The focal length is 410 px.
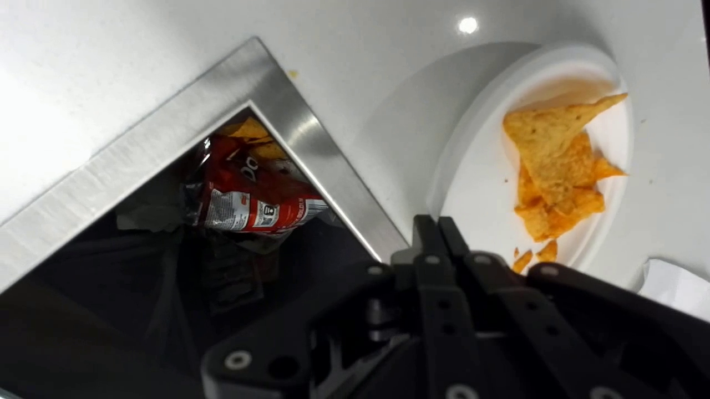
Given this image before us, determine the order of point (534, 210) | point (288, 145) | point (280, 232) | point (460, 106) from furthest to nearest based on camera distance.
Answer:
point (280, 232), point (534, 210), point (460, 106), point (288, 145)

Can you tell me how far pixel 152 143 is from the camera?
0.499ft

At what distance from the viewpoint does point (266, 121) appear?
0.162 metres

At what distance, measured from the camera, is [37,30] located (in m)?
0.130

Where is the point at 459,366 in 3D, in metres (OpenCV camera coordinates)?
(0.019, 0.030, 0.075)

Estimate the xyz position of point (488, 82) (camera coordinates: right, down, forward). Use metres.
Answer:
(0.061, -0.056, 0.190)

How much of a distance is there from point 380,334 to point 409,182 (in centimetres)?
8.9

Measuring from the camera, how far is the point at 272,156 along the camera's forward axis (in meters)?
0.498

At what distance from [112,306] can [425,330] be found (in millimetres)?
423

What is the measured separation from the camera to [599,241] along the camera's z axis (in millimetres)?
247

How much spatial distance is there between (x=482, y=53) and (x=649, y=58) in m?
0.107

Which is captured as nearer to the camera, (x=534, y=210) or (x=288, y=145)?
(x=288, y=145)

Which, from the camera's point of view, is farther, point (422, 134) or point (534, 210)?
point (534, 210)

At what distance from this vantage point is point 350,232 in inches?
7.71

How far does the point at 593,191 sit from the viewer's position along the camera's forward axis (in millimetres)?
215

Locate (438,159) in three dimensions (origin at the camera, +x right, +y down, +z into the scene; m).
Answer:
(0.039, -0.020, 0.196)

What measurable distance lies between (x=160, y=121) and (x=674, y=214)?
1.036 feet

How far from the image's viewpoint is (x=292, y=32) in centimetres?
15.5

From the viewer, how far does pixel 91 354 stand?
19.4 centimetres

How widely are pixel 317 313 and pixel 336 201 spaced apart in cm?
9.0

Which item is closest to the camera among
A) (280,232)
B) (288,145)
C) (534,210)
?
(288,145)

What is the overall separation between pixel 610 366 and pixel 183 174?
45.9cm
